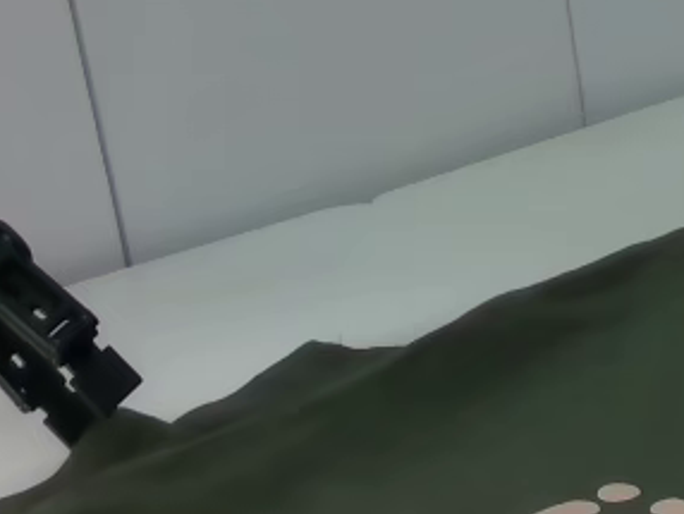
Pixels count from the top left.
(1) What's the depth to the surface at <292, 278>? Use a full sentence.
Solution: From where the picture was taken, the surface at <292, 278> is about 32.2 inches away.
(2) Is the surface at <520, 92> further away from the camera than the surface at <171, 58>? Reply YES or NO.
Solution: YES.
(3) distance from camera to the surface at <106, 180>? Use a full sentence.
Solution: The surface at <106, 180> lies at roughly 36.5 inches from the camera.
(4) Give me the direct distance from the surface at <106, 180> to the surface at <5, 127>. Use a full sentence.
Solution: The real-world distance between the surface at <106, 180> and the surface at <5, 127> is approximately 2.8 inches.
